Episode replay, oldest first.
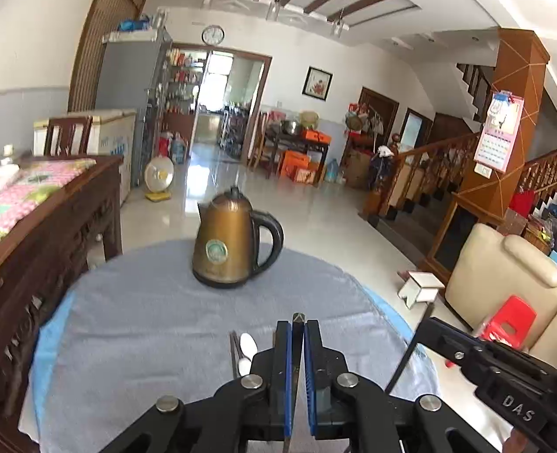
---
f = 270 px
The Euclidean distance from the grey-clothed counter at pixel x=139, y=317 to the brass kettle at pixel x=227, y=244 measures 26 centimetres.
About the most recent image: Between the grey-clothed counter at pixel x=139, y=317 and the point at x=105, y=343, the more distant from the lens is the grey-clothed counter at pixel x=139, y=317.
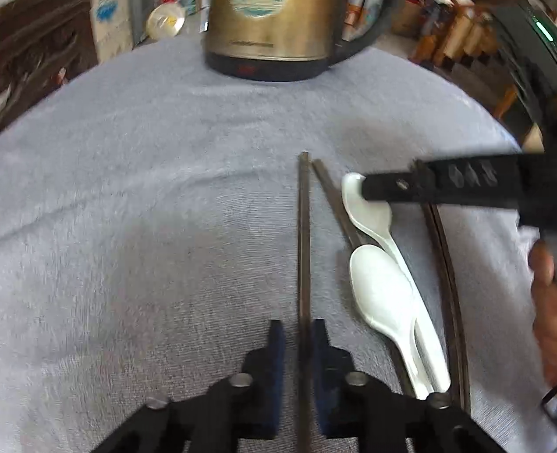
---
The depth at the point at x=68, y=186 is 16 centimetres.
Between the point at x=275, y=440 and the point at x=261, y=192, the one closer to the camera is the point at x=275, y=440.
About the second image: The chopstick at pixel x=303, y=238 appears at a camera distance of 16 centimetres.
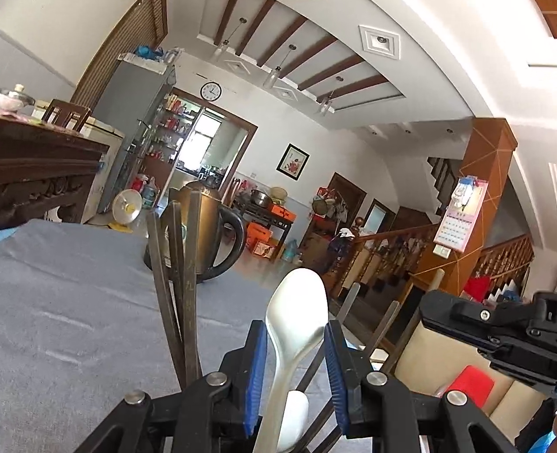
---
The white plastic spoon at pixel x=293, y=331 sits 12 centimetres from the camera.
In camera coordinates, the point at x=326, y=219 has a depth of 553 centimetres.
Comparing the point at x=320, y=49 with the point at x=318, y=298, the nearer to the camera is the point at x=318, y=298.
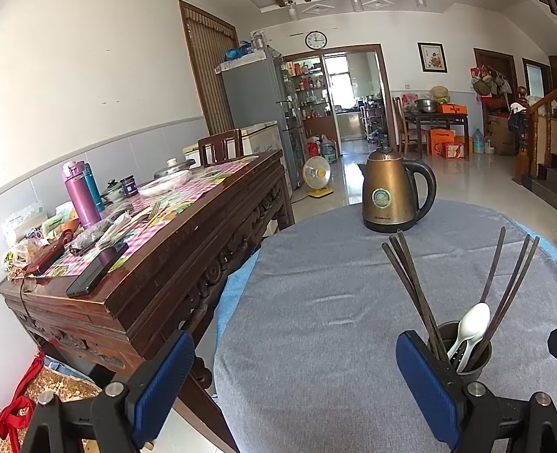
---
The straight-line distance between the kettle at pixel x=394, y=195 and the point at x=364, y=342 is 41 centimetres.
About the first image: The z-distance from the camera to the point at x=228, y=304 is 59 centimetres.
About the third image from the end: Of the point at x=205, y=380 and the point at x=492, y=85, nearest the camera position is the point at x=205, y=380.
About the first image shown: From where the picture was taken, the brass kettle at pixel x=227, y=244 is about 60 centimetres away.
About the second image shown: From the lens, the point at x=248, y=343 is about 12 centimetres away.
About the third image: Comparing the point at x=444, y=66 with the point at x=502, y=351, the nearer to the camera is the point at x=502, y=351.
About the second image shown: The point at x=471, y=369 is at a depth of 12 centimetres.
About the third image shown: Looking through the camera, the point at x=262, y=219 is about 461 centimetres away.
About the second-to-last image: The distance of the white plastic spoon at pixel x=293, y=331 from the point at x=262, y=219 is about 451 centimetres.
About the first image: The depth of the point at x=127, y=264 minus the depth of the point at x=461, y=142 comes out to -248 centimetres.
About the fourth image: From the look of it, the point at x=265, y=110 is 296 centimetres from the camera.
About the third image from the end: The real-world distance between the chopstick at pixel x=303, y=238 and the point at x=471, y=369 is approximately 14 centimetres.
